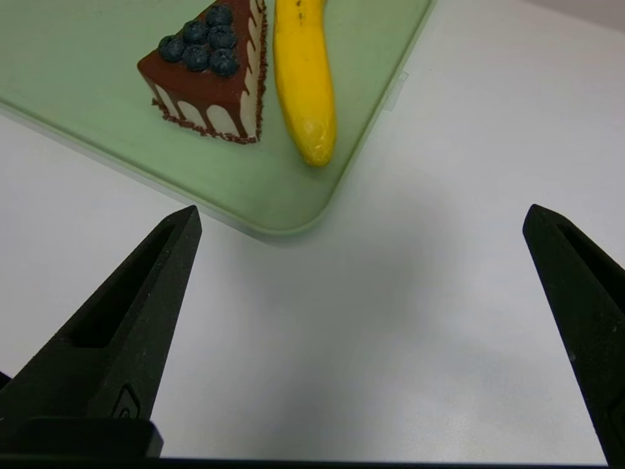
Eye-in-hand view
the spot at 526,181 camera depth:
25.4 centimetres
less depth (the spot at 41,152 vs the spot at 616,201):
The spot at 616,201
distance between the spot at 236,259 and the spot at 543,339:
18.3 centimetres
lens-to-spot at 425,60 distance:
28.1 centimetres
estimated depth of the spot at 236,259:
25.9 centimetres
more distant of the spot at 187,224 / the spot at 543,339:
The spot at 543,339
